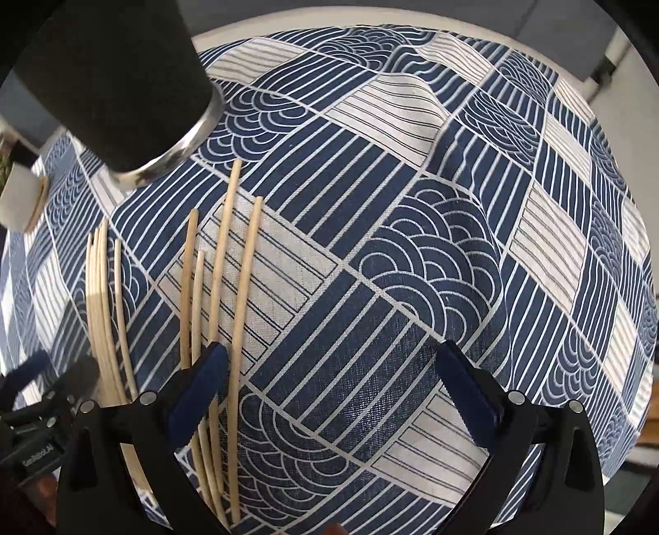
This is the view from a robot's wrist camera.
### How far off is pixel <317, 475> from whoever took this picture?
4 in

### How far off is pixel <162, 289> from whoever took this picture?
5 in

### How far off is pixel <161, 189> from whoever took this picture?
5 in

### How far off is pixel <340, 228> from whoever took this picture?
5 in

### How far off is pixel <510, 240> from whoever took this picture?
5 in

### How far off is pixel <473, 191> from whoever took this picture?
5 in

